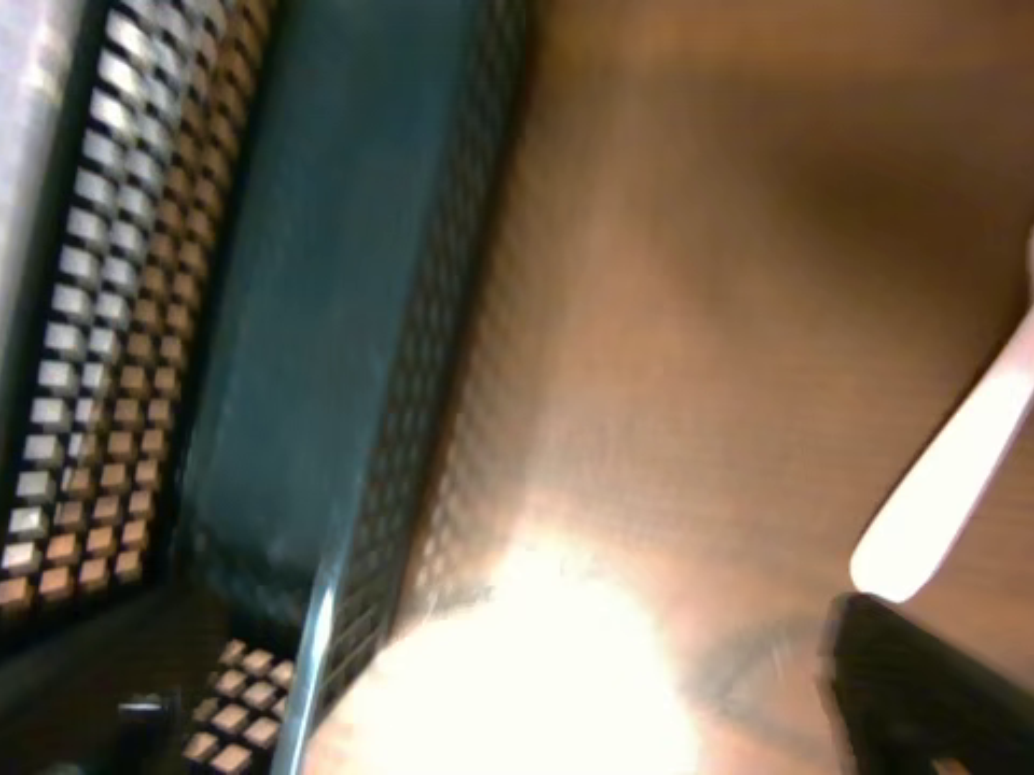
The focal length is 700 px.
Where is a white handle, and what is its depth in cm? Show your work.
Pixel: (925, 513)
Endpoints: (941, 429), (996, 464)
Span in the image = sqrt((996 - 941)^2 + (464 - 429)^2) = 65 px
True span: about 1.9 cm
Depth = focal length * true span / span in the image = 700 * 1.9 / 65 = 20.5 cm
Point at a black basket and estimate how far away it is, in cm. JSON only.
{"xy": [207, 427], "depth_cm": 28.7}
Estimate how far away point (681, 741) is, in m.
0.243
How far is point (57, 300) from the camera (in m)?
0.224
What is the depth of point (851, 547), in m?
0.230
